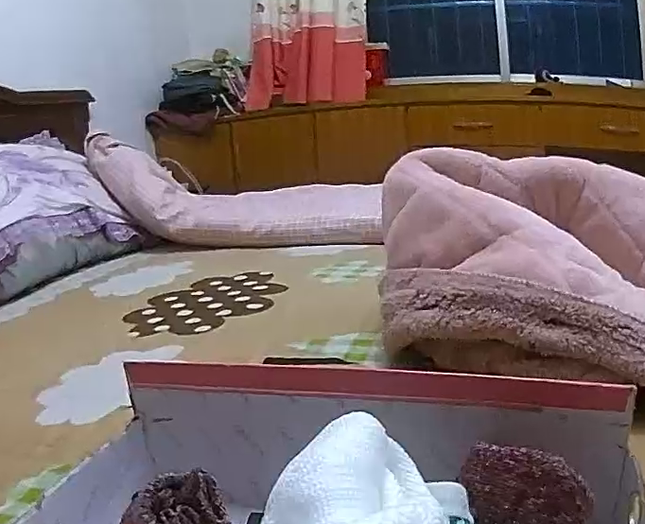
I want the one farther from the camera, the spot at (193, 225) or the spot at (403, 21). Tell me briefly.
The spot at (403, 21) lies farther out.
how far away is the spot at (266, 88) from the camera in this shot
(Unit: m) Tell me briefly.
The spot at (266, 88) sits about 2.56m away.
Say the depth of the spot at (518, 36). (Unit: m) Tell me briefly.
The depth is 2.55m.
